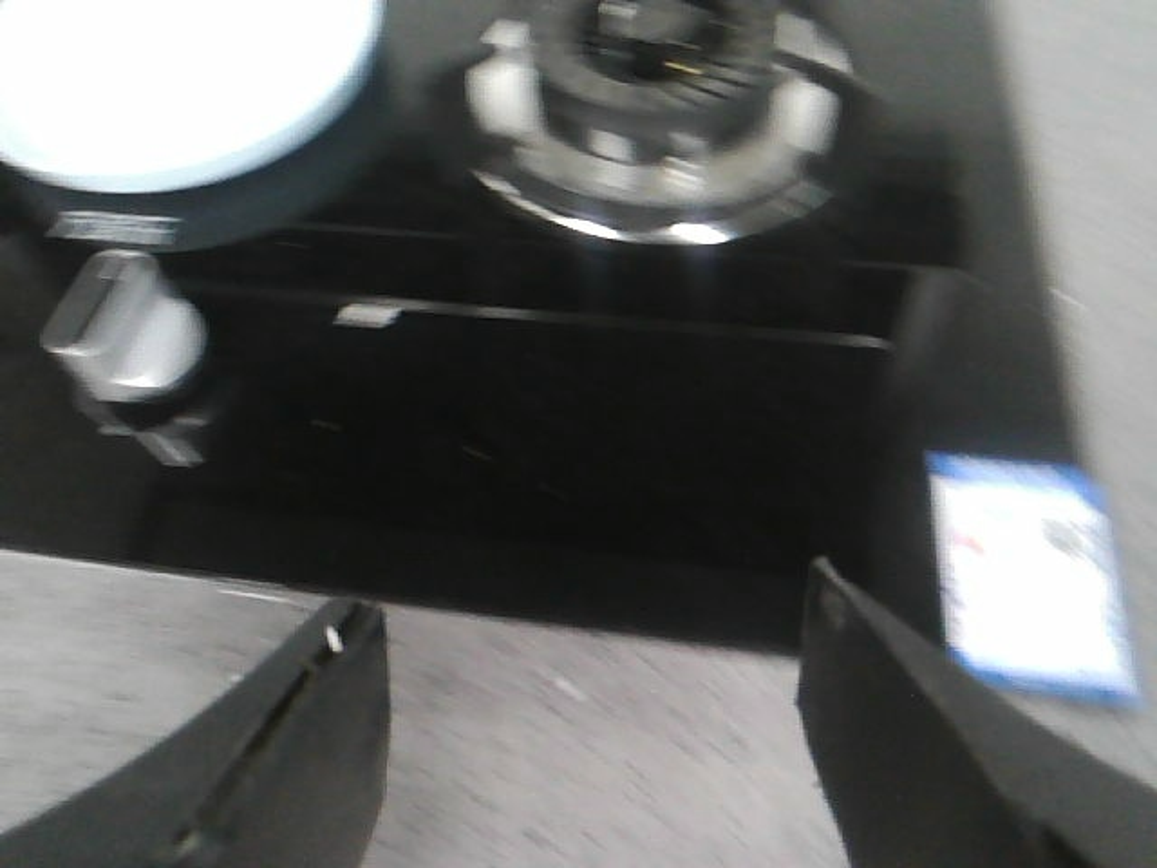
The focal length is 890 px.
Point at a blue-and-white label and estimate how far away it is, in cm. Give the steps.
Pixel: (1031, 570)
Edges: (1016, 461), (1044, 692)
Size in the image = sqrt((1044 - 1016)**2 + (692 - 461)**2) = 233 px
Actual size ~ 7.2 cm
Depth = focal length * actual size / size in the image = 890 * 7.2 / 233 = 27.5 cm
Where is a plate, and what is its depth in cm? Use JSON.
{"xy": [165, 75], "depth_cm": 41.4}
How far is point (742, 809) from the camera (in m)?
0.243
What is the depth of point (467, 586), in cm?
27.7
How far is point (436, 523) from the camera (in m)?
0.288
